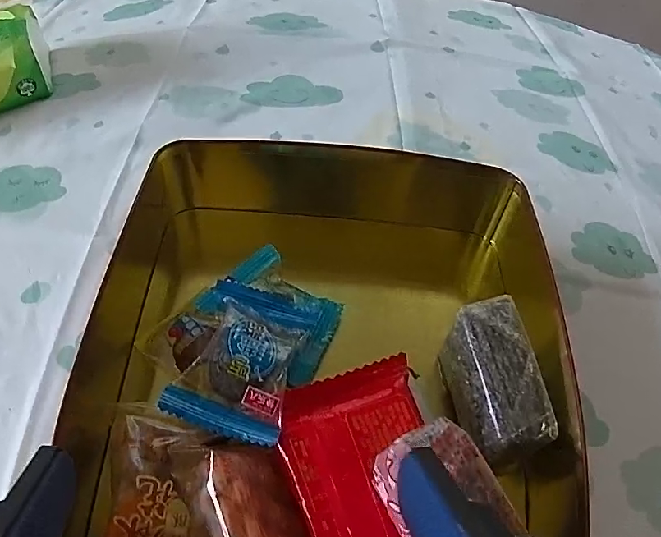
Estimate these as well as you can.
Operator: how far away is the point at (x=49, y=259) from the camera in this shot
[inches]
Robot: 9.3 inches.
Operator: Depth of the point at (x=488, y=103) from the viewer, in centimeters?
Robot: 36.0 centimeters.
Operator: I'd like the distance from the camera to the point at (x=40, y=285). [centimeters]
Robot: 22.7 centimeters.
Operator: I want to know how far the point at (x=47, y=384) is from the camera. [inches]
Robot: 7.7 inches.
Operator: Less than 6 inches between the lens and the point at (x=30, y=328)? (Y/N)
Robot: N.
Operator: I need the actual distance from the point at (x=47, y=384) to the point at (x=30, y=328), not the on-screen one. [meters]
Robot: 0.034 meters.
